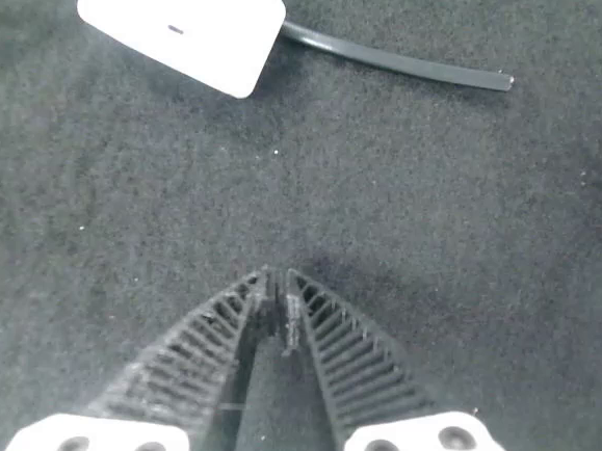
Distance between the surface at (531,84) and the socket at pixel (182,21) please
A. 216 mm
B. 49 mm
C. 452 mm
D. 103 mm
Answer:
D
How much distance separates the camera from the surface at (340,294)?
A. 134 mm
B. 79 mm
C. 46 mm
D. 229 mm
Answer:
A
What's the length of the vector from the surface at (340,294) to the surface at (112,131)?
A. 20 mm
B. 40 mm
C. 80 mm
D. 161 mm
Answer:
C
Which one is farther, camera-wise: the socket at pixel (182,21) or the surface at (554,51)?
A. the socket at pixel (182,21)
B. the surface at (554,51)
Answer:
B
Using depth, how far is the surface at (481,215) from the surface at (554,51)?
A. 115 mm
B. 233 mm
C. 56 mm
Answer:
C
How long would a straight line from the surface at (73,285) to the surface at (55,233) be (millimeters)?
Answer:
15 mm.
